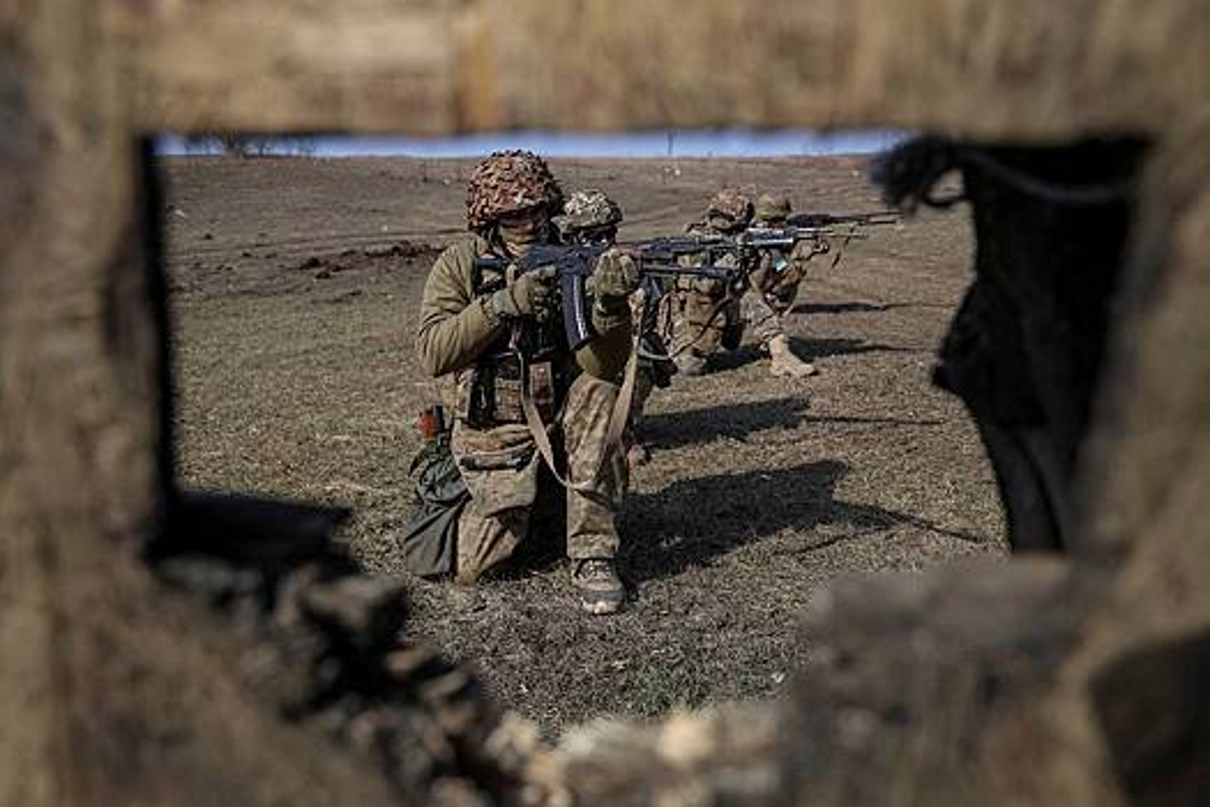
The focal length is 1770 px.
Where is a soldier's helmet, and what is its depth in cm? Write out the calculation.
Location: (510, 187)
Endpoints: (466, 201), (551, 174)
Span in the image = sqrt((551 - 466)**2 + (201 - 174)**2) = 89 px
Actual span ~ 25.2 cm
Distance = focal length * actual span / span in the image = 1770 * 25.2 / 89 = 501.2 cm
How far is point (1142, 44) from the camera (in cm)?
231.5
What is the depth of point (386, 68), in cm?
236.8
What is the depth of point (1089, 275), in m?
2.580
